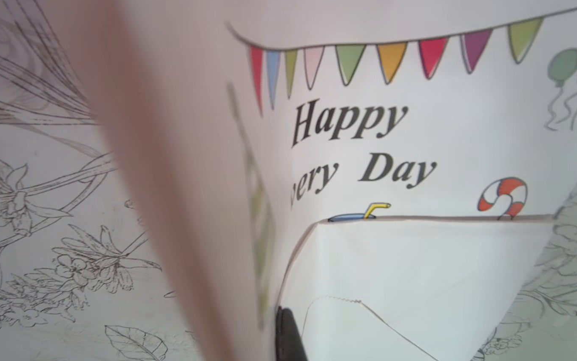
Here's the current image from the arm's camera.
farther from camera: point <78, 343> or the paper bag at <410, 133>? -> Point <78, 343> sits farther back.
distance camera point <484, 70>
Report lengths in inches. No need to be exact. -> Roughly 4 in.
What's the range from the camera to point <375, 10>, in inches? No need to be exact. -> About 4 in.
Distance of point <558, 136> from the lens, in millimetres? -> Its depth is about 122 mm.
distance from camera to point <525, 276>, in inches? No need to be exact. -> About 7 in from the camera.
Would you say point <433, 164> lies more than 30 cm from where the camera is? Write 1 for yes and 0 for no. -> 0
